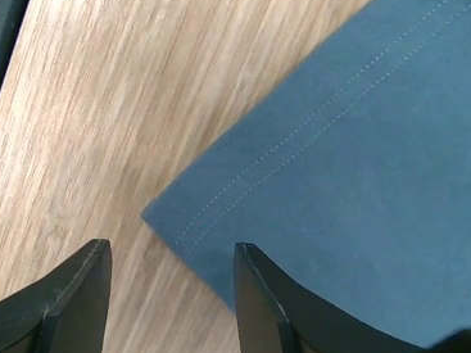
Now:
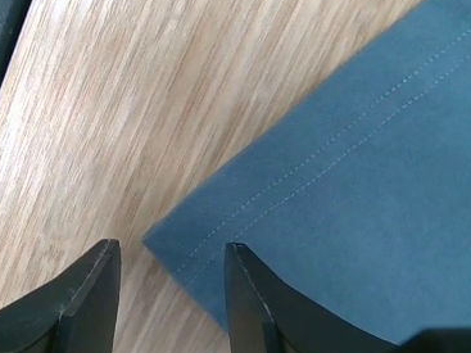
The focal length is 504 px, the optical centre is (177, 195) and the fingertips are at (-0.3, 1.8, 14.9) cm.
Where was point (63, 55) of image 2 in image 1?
[61, 46]
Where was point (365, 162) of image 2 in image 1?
[344, 135]
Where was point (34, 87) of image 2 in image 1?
[35, 77]
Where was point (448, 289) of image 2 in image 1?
[427, 251]
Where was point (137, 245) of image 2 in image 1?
[137, 221]
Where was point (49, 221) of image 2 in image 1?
[53, 202]
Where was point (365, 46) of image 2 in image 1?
[339, 27]
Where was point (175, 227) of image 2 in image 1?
[172, 202]
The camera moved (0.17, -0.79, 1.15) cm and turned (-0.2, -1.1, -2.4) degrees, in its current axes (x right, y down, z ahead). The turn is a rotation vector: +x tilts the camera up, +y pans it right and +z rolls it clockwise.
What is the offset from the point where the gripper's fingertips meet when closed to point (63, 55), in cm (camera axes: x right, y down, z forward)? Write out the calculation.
In image 1: (61, 46)
Lens distortion: small
Corrected for the turn = (61, 46) rotated by (0.2, 1.1, 2.4) degrees = (77, 40)
Shift in y = 40 − 55 = -15 px
Pixels from centre = 40 − 195 = -155 px
Depth = (focal length × move down − pixels from centre × move ahead) ÷ shift = (504 × (-0.79) − (-155) × 1.15) ÷ (-15) = (-398.16 − (-178.25)) ÷ (-15) = -219.91 ÷ (-15) = 14.7 cm
Right of the camera = (x − centre x) × depth ÷ focal length = (63 − 177) × 14.7 ÷ 504 = -3.3 cm
Down from the camera = (y − centre y) × depth ÷ focal length = (55 − 195) × 14.7 ÷ 504 = -4.1 cm
Offset = (right, down, depth) − fingertips = (-3.3, -4.1, 14.7) − (-0.3, 1.8, 14.9) = (-3.0, -5.9, -0.2) cm
Between the fingers? no
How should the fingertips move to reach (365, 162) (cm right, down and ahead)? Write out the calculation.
In image 1: (344, 135)
Lens distortion: small
Corrected for the turn = (344, 135) rotated by (0.2, 1.1, 2.4) degrees = (357, 140)
Shift in y = 140 − 162 = -22 px
Pixels from centre = 140 − 195 = -55 px
Depth = (focal length × move down − pixels from centre × move ahead) ÷ shift = (504 × (-0.79) − (-55) × 1.15) ÷ (-22) = (-398.16 − (-63.25)) ÷ (-22) = -334.91 ÷ (-22) = 15.2 cm
Right of the camera = (x − centre x) × depth ÷ focal length = (365 − 177) × 15.2 ÷ 504 = 5.7 cm
Down from the camera = (y − centre y) × depth ÷ focal length = (162 − 195) × 15.2 ÷ 504 = -1.0 cm
Offset = (right, down, depth) − fingertips = (5.7, -1.0, 15.2) − (-0.3, 1.8, 14.9) = (6.0, -2.8, 0.3) cm
Between the fingers? no
